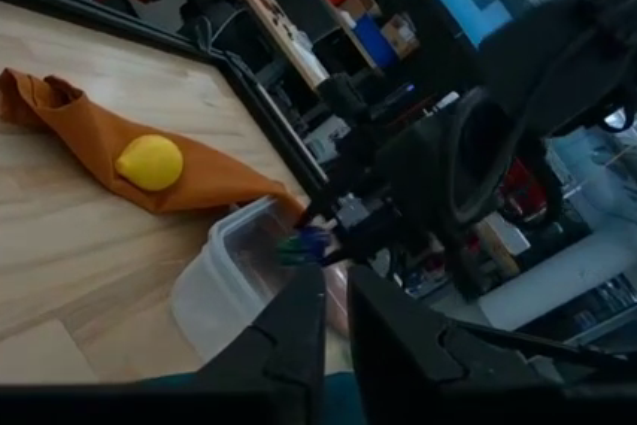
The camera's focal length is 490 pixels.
**Question:** To reach the yellow fruit at 148,164, which way would the orange cloth at 39,105 need to slide across the image, right or left?
[A] right
[B] left
**Answer:** [A] right

**Question:** Does the width of the yellow fruit at 148,164 exceed 6 centimeters?
[A] Yes
[B] No
**Answer:** [B] No

